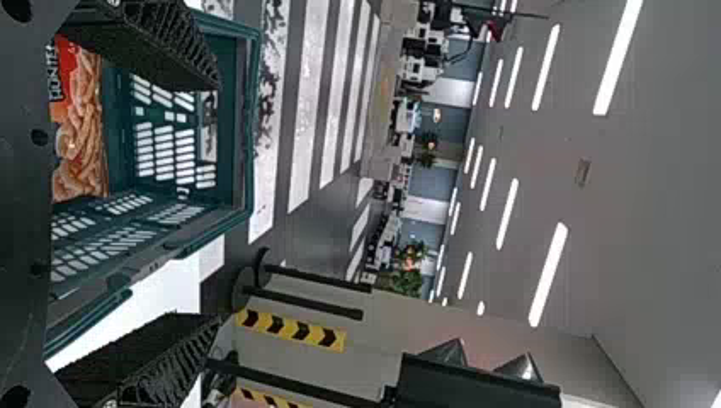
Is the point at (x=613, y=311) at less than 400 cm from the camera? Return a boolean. true
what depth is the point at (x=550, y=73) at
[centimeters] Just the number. 546.4
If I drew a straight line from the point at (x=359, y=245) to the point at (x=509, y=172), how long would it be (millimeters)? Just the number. 3618
